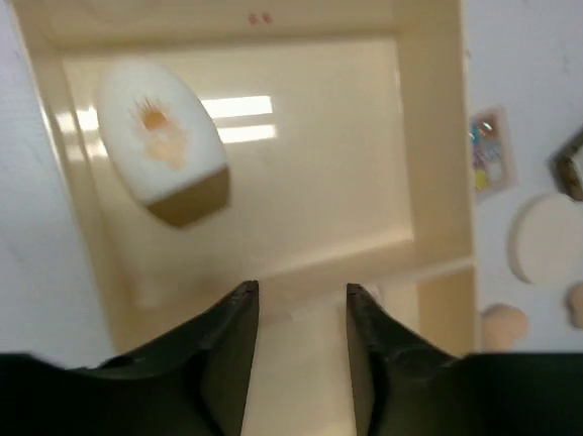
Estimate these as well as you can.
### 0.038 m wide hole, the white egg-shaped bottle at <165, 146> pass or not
no

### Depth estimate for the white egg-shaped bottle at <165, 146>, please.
8.7 in

